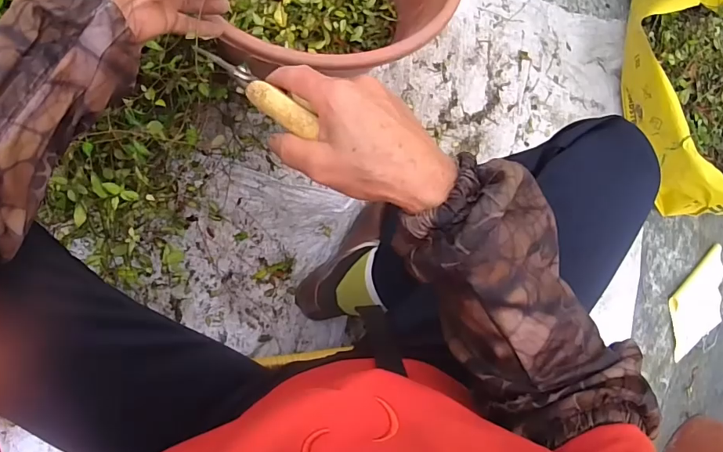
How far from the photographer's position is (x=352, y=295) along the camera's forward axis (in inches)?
21.33

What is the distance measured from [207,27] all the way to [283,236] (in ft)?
1.153

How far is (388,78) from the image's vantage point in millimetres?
679

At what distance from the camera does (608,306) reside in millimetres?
778

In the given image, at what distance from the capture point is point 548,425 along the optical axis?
282mm

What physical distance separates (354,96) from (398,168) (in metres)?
0.050

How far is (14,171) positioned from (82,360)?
0.167 m

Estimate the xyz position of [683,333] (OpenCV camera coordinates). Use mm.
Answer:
(684, 209, 823)

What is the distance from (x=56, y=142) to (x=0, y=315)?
145 mm

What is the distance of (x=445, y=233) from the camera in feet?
0.916

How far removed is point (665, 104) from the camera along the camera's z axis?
0.642m

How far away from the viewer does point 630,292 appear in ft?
2.636

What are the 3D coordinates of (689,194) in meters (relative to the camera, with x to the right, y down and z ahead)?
(0.595, -0.060, 0.716)

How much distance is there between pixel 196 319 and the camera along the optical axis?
0.635 m

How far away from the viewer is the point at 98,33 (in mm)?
207

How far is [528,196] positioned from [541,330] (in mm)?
91

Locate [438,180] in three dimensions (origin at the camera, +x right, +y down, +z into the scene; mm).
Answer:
(46, -27, 283)
